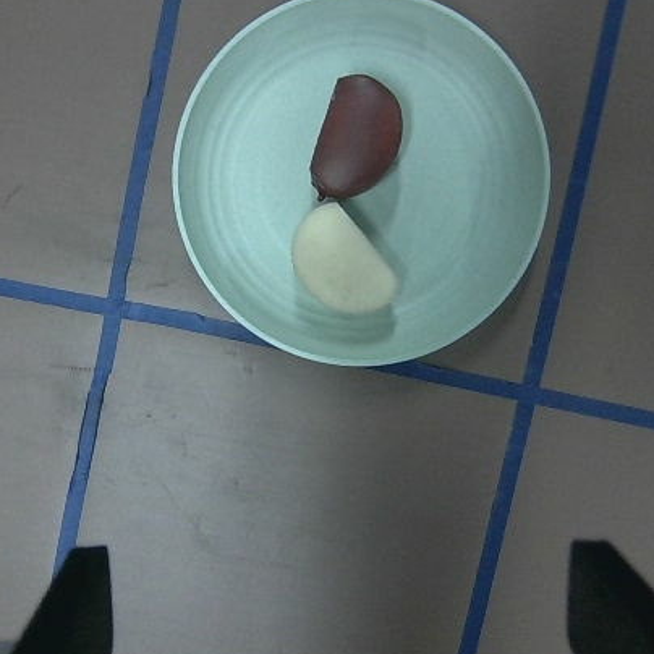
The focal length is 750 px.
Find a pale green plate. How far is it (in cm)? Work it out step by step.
Position in the image: (454, 217)
Opposite edges: (174, 176), (547, 176)
Size in the image = 547 − 174 = 373 px
Physical size ≈ 19.9 cm
Depth = focal length × physical size ÷ size in the image = 750 × 19.9 ÷ 373 = 40.0 cm
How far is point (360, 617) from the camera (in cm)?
44.0
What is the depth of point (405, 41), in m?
0.412
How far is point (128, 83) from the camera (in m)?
0.427
